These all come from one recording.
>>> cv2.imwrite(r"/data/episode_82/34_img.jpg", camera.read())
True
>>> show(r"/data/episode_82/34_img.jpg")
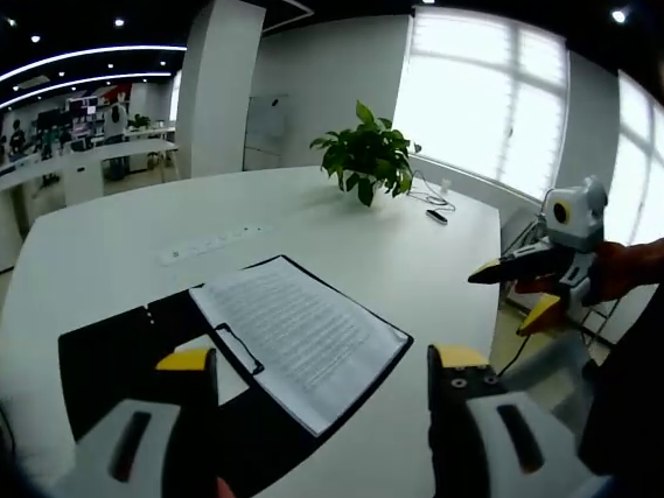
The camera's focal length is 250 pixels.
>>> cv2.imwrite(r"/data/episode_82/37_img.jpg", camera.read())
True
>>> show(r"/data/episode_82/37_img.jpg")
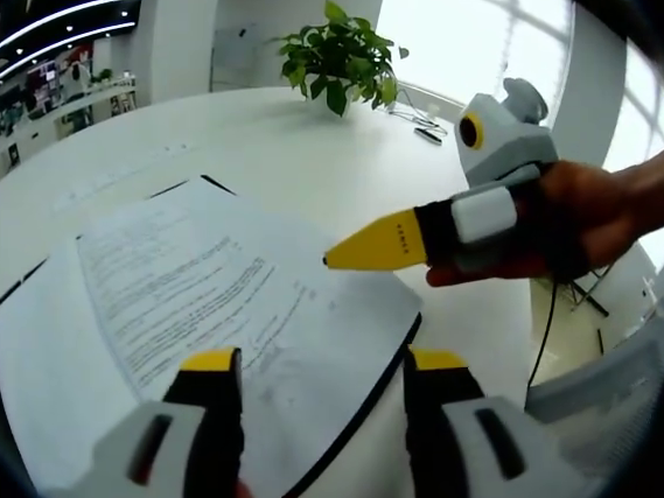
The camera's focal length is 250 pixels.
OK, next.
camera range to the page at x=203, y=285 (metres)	0.17
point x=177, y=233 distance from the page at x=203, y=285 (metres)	0.07
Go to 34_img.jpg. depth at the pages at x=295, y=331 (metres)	0.34
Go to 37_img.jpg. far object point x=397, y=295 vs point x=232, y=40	point x=232, y=40
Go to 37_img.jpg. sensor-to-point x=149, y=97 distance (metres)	1.60
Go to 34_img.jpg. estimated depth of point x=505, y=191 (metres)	1.86
